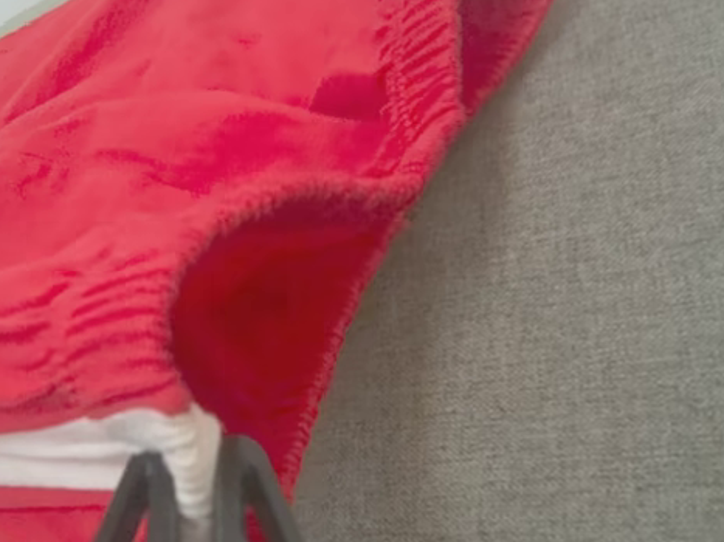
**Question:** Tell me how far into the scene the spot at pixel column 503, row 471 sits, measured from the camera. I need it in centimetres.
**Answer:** Somewhere near 14.6 cm.

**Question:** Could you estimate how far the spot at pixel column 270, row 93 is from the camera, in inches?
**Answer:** About 8.9 in.

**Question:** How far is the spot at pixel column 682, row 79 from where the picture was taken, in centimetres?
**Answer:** That's 18.5 cm.

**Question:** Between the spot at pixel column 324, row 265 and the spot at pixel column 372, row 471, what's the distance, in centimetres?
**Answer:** Estimated: 4.7 cm.

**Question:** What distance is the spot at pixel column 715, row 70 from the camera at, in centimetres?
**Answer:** The depth is 18.3 cm.

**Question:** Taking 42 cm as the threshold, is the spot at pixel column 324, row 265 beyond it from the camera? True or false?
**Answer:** False

